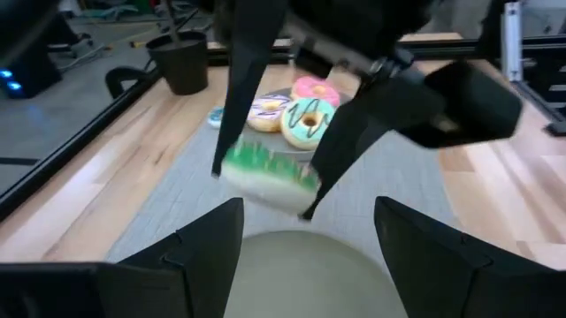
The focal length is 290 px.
| fingers-to-pink-iced donut @ [311, 87] vertical offset, tool frame (centimeters) | up: 1 |
| required lateral move for the pink-iced donut @ [311, 87] | right |
| approach-axis distance from the fingertips to the pink-iced donut @ [311, 87] (centimeters) | 37 |
